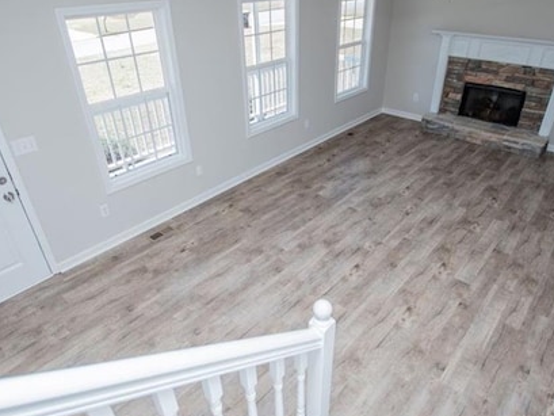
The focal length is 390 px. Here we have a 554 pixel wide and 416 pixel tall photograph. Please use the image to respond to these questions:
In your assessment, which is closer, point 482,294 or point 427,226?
point 482,294

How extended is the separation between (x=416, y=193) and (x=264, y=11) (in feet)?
9.35

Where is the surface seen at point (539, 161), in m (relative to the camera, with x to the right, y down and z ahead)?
(3.67, -0.65, 5.37)

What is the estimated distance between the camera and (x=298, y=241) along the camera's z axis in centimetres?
393

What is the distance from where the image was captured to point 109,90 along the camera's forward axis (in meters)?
3.54

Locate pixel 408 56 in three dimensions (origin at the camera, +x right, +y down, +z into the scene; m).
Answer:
(2.25, -2.60, 6.59)

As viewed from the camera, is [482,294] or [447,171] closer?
[482,294]

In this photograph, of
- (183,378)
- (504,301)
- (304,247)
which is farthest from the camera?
(304,247)

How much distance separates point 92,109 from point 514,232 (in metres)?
4.26

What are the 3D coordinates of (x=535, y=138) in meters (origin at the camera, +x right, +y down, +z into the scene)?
(3.71, -0.99, 5.51)

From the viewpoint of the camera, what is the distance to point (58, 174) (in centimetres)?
335

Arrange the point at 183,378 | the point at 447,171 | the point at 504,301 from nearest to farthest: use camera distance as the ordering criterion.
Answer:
the point at 183,378, the point at 504,301, the point at 447,171

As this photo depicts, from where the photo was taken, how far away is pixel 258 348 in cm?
116

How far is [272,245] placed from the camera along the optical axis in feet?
12.7

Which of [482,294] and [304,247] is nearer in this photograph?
[482,294]

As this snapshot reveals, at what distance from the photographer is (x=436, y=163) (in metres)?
5.40

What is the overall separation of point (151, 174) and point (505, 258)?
3.58 m

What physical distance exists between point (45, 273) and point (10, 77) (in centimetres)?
168

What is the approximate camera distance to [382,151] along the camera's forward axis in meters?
5.81

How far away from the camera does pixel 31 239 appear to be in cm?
335

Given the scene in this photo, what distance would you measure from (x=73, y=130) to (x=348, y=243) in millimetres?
2727

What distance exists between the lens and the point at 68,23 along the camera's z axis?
3.11 m

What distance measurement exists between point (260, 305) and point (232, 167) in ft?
7.12
